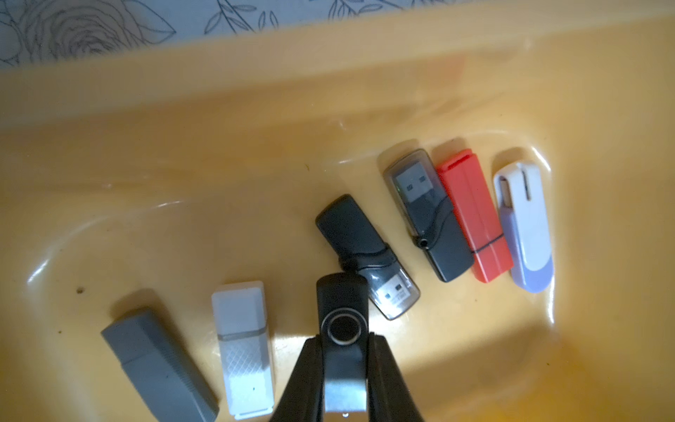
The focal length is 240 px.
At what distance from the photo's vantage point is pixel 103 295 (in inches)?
3.36

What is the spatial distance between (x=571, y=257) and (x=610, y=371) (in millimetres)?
58

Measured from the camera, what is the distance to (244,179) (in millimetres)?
87

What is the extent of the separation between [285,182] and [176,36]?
0.058m

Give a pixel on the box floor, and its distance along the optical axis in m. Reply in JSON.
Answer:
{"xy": [256, 189], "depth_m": 0.088}

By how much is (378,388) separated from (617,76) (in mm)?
139

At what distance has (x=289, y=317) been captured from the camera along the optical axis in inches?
3.89

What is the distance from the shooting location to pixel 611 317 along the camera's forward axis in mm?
115

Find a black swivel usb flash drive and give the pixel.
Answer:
[343, 302]

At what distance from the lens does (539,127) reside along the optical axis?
0.102 meters

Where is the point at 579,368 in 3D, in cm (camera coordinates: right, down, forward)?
(12.8, 7.9, 12.5)

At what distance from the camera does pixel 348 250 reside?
0.095 m

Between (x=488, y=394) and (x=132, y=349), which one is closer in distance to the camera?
(x=132, y=349)

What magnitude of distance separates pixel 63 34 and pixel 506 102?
0.158 metres

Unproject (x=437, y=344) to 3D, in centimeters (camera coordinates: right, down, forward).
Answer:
(4.8, 6.0, 11.4)

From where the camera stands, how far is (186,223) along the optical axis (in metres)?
0.086

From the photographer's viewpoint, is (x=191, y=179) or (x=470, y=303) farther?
(x=470, y=303)

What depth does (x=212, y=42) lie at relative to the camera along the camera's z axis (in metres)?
0.081
